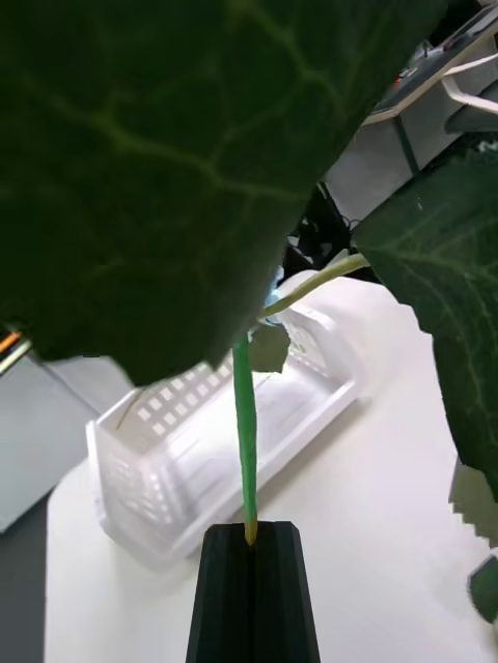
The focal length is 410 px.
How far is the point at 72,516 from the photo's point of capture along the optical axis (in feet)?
2.322

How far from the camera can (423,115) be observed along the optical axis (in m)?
2.478

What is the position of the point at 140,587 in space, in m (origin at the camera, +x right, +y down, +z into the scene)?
(-0.130, 0.322, 0.509)

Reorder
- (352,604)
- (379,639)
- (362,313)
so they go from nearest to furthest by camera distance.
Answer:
1. (379,639)
2. (352,604)
3. (362,313)

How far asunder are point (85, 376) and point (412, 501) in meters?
1.988

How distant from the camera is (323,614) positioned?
0.371 meters

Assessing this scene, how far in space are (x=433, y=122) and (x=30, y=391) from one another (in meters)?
2.814

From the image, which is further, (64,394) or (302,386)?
(64,394)

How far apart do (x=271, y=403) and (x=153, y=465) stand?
224 mm

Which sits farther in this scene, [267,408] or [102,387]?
[102,387]

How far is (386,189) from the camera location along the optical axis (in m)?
2.509

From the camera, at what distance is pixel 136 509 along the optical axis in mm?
543

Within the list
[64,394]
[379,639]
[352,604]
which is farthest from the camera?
[64,394]

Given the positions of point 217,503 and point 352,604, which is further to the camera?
point 217,503

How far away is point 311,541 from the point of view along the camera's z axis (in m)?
0.431

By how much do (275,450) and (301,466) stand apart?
42 millimetres

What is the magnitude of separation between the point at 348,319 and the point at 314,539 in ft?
1.215

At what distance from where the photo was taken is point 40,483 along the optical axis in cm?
224.1

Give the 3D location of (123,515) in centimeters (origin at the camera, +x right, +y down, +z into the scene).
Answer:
(-14.7, 22.4, 49.7)

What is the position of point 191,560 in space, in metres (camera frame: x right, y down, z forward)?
(-0.065, 0.281, 0.498)

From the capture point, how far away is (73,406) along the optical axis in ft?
7.070

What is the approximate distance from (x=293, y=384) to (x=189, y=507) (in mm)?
233

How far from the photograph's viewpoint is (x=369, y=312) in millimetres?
673
